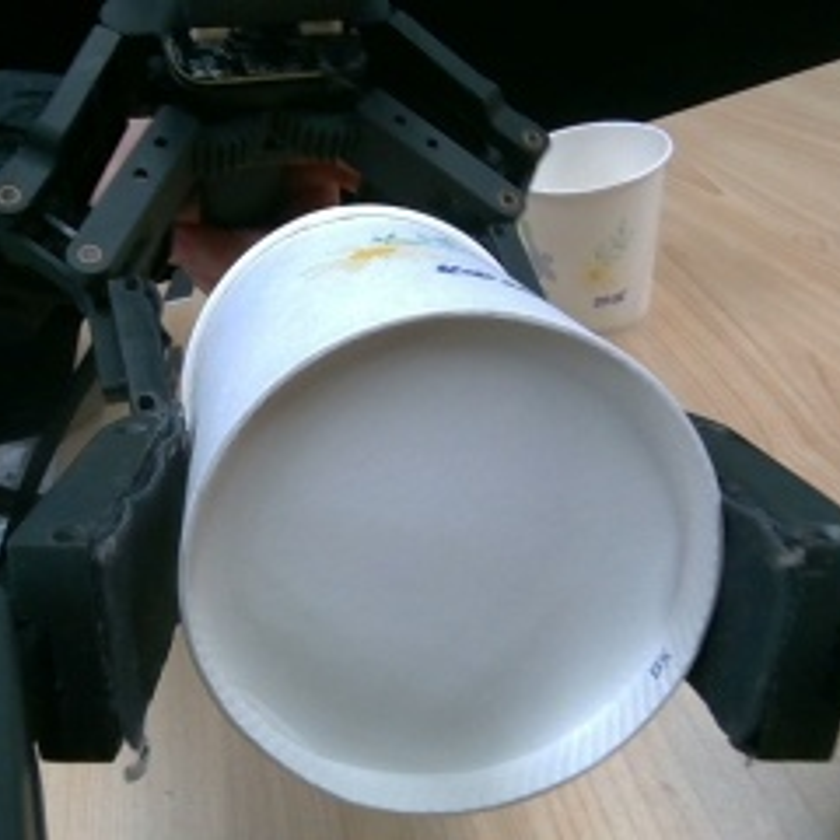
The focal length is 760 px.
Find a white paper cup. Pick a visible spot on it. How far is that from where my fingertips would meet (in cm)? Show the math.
Where the fingertips would meet: pixel (405, 464), depth ≈ 11.2 cm
White paper cup: pixel (453, 526), depth ≈ 7.6 cm
Forward = object depth - fingertip depth = 7.6 - 11.2 = -3.6 cm
Right of the fingertips ≈ 0.2 cm
Down from the fingertips ≈ 0.4 cm
Straight-line distance = √(forward² + right² + down²) = √((-3.6)² + 0.2² + 0.4²) = 3.6 cm
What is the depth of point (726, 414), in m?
0.308
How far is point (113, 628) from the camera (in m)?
0.069
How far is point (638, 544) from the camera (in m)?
0.078
